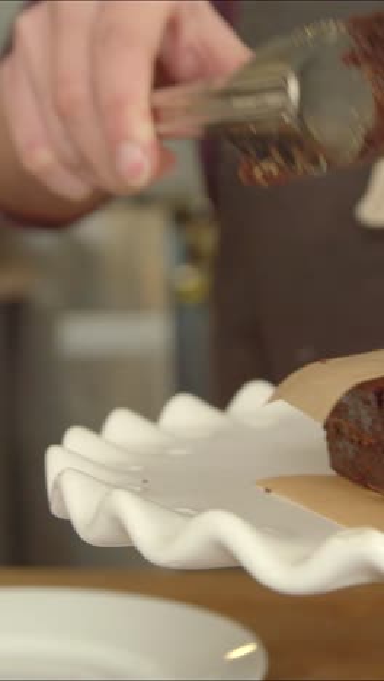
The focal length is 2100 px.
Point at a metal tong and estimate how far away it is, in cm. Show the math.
Position in the image: (281, 99)
Opposite edges: (156, 114), (371, 90)
Size in pixels = √((371 - 156)² + (114 - 90)²) = 216 px
Real size ≈ 9.0 cm
Depth = focal length × real size / size in pixels = 2100 × 9.0 / 216 = 87.5 cm
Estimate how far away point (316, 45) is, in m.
0.88
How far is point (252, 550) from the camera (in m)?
0.73
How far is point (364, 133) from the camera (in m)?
0.87
